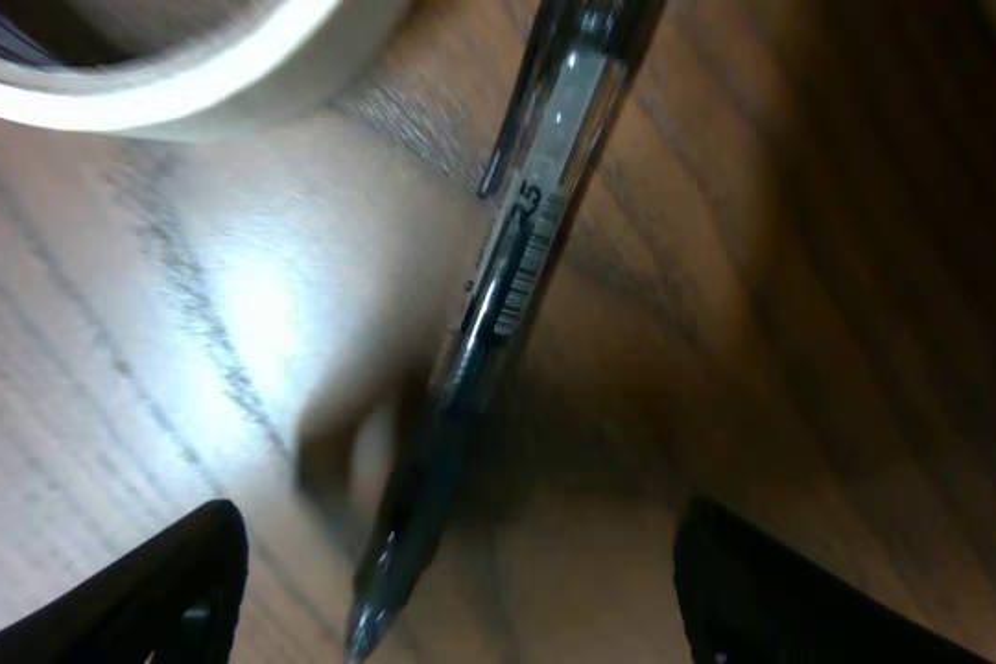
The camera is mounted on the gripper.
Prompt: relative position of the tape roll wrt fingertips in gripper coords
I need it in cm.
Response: Left by 5.2 cm, up by 6.9 cm, forward by 1.0 cm.

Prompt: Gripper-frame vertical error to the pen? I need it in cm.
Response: Up by 7.4 cm.

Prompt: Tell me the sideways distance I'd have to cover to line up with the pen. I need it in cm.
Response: Right by 2.0 cm.

